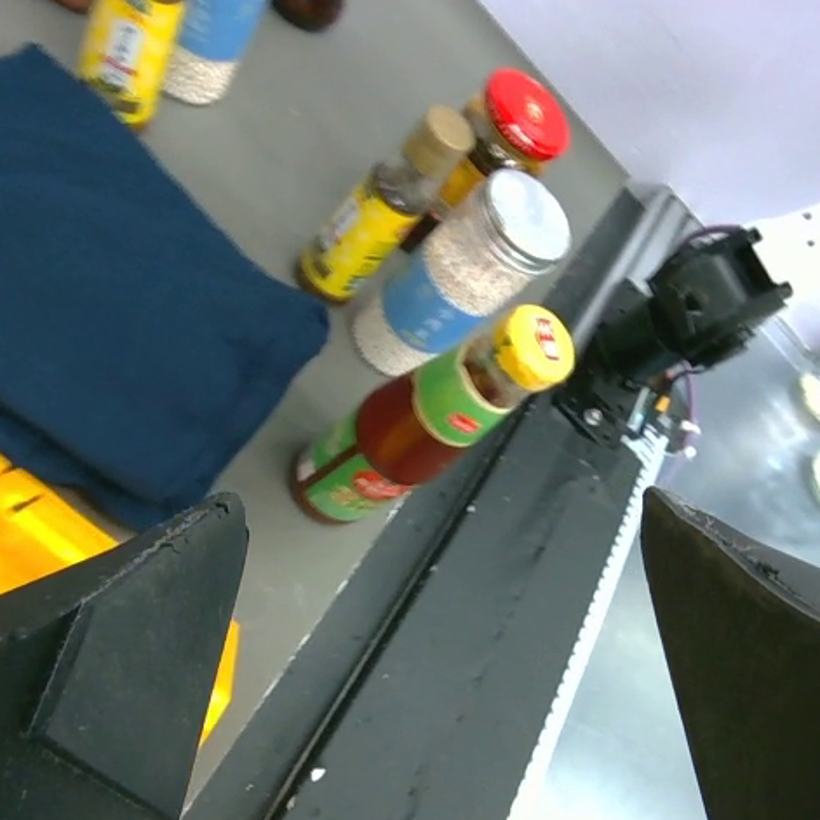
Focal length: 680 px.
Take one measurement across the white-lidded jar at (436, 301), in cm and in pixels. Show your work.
True size ≈ 15.6 cm
Opposite edges: (371, 364), (551, 194)
Size in the image = sqrt((551 - 371)^2 + (364 - 194)^2) = 248 px
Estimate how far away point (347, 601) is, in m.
0.397
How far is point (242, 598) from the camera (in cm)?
35.1
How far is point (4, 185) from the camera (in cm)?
32.4
